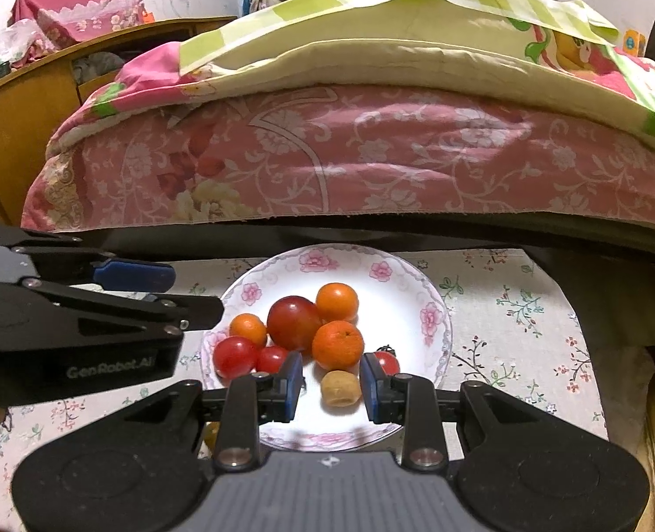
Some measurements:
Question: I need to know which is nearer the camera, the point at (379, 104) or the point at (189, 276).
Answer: point at (379, 104)

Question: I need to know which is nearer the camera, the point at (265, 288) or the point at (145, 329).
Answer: point at (145, 329)

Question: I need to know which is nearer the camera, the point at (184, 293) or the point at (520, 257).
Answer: point at (520, 257)

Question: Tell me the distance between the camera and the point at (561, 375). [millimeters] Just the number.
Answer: 198

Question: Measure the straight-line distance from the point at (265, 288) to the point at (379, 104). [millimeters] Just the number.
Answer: 184

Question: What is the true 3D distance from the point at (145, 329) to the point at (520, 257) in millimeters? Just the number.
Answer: 280

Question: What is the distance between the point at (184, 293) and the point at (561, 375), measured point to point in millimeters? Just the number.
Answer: 361

